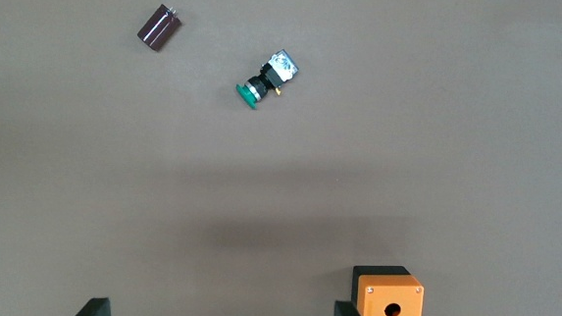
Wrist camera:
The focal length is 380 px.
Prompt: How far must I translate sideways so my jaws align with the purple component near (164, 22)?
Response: 9.4 centimetres left

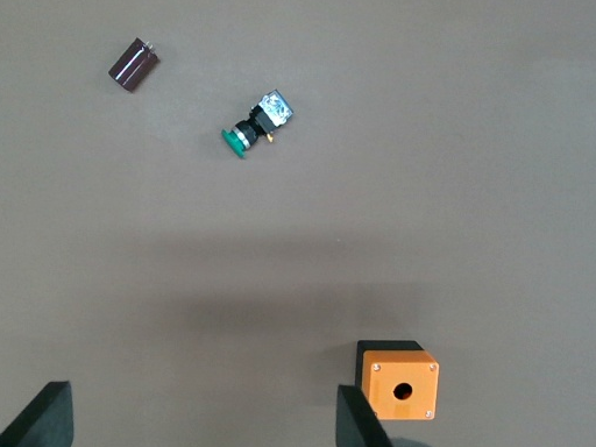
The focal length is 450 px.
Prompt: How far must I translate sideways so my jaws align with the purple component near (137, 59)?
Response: 9.5 centimetres left

